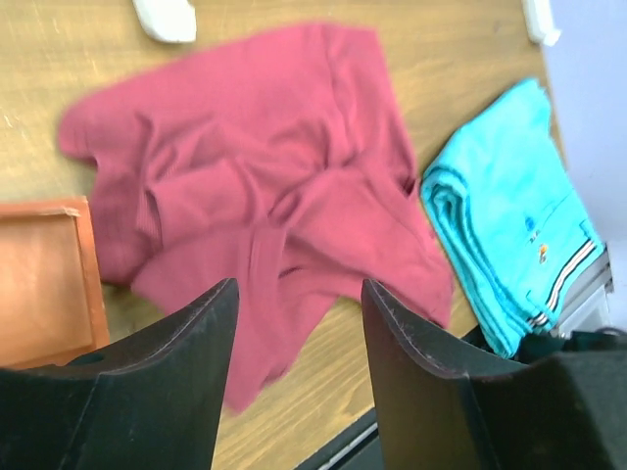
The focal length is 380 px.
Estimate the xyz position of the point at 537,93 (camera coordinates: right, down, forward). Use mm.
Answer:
(310, -205, 532)

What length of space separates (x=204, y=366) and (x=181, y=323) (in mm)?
14

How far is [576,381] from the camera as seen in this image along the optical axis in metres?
0.032

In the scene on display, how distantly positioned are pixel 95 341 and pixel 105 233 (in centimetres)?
7.3

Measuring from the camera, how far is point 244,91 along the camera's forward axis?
31.1 centimetres

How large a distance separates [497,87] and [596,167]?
26.1 centimetres

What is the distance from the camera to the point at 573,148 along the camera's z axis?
644 millimetres

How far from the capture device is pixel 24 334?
22.2cm

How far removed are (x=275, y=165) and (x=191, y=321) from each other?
0.219 metres

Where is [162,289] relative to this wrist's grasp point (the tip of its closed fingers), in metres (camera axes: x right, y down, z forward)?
(-0.089, 0.012, 0.088)

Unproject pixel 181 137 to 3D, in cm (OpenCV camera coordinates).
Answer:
(-9.0, -6.8, 25.5)

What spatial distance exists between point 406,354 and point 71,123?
260mm

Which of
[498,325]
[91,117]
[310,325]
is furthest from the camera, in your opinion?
[498,325]

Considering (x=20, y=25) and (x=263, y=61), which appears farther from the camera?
(x=263, y=61)

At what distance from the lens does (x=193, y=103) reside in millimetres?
288

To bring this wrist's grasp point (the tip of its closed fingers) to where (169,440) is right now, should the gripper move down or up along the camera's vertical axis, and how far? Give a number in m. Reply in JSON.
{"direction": "down", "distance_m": 0.023}

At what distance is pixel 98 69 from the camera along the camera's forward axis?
25.3 cm

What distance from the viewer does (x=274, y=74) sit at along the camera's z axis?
32.8 cm

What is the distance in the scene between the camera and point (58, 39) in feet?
0.793

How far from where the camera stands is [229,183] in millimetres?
264

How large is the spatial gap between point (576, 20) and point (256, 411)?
0.710 metres

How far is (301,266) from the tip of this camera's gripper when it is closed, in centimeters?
15.2

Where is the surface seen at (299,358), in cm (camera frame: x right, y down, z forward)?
(-1.4, 10.2, 32.9)

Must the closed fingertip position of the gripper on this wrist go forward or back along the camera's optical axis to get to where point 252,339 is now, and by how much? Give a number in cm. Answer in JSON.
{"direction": "forward", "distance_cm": 11.7}

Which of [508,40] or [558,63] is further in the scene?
[558,63]

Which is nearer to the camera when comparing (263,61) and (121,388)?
(121,388)

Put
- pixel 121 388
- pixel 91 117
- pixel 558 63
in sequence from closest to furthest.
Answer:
pixel 121 388, pixel 91 117, pixel 558 63
